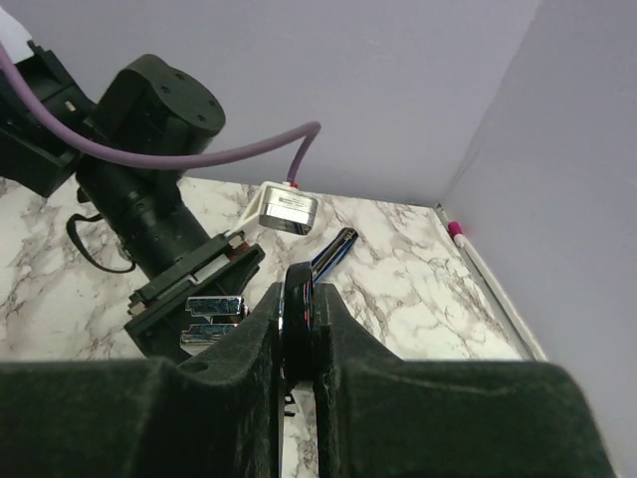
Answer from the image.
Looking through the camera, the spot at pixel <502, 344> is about 0.537 meters away.
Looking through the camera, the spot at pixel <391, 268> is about 0.599 meters away.
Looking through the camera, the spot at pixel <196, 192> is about 0.616 meters away.
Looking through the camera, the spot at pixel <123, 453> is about 0.029 meters away.
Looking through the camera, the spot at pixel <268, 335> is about 0.093 meters away.
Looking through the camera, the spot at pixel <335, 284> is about 0.541 meters away.
